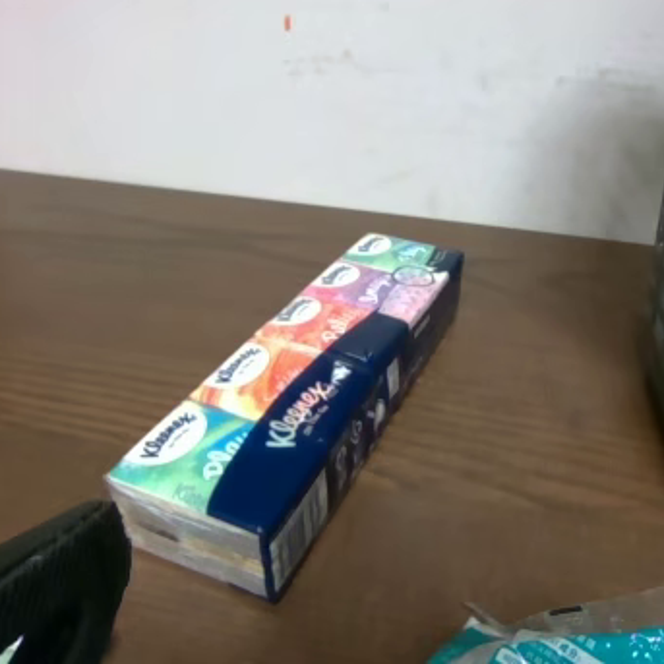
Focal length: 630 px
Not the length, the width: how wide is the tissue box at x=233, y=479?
The tissue box at x=233, y=479 is approximately 0.085 m in width.
